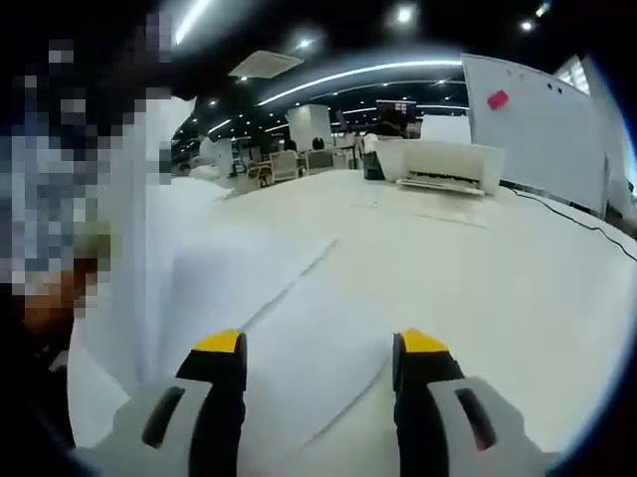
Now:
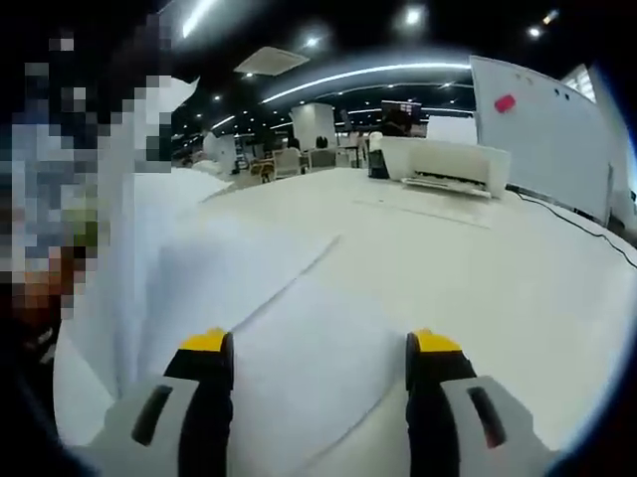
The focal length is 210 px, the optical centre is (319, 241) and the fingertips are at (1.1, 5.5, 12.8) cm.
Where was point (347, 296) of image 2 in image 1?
[345, 298]
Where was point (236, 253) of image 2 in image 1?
[240, 260]
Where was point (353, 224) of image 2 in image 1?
[350, 227]
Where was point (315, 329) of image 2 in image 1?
[316, 328]
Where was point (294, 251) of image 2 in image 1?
[294, 256]
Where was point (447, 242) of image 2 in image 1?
[440, 243]
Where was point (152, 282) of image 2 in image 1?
[165, 291]
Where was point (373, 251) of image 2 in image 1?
[369, 254]
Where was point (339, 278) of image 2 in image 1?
[337, 281]
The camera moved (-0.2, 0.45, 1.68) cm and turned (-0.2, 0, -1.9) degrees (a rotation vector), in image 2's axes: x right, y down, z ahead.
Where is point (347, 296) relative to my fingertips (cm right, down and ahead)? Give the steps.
Match in image 1: (345, 298)
Lens distortion: small
Corrected for the turn = (345, 298) rotated by (0.2, 0, 1.9) degrees = (343, 298)
Parallax in x = 343 - 347 = -4 px, too small to triangulate
Depth ~ 16.4 cm
Right of the camera ~ 2.3 cm
Down from the camera ~ 4.4 cm
Offset = (right, down, depth) - fingertips = (2.3, 4.4, 16.4) - (1.1, 5.5, 12.8) = (1.2, -1.1, 3.6) cm
Between the fingers? no
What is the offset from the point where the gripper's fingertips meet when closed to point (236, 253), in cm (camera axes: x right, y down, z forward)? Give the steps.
Match in image 1: (240, 260)
Lens distortion: small
Corrected for the turn = (240, 260) rotated by (0.2, 0, 1.9) degrees = (239, 257)
Parallax in y = 257 - 253 = 4 px, too small to triangulate
Depth ~ 24.6 cm
Right of the camera ~ -10.3 cm
Down from the camera ~ 1.5 cm
Offset = (right, down, depth) - fingertips = (-10.3, 1.5, 24.6) - (1.1, 5.5, 12.8) = (-11.4, -4.0, 11.8) cm
Between the fingers? no
